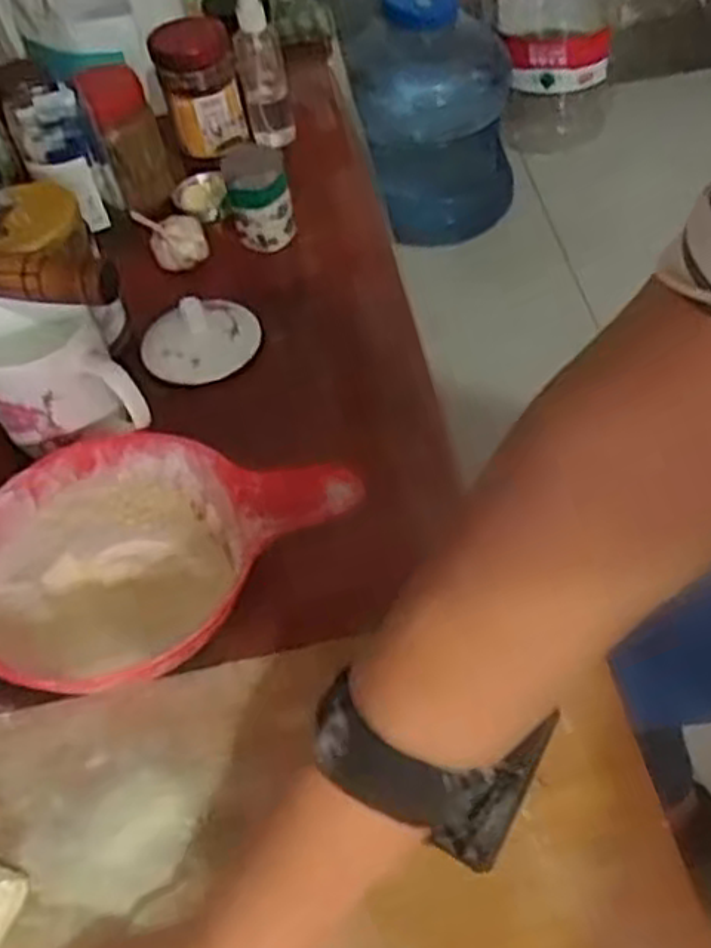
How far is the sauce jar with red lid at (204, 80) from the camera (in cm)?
81.8
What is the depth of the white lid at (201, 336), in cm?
70.3
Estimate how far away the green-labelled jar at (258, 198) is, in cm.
76.4
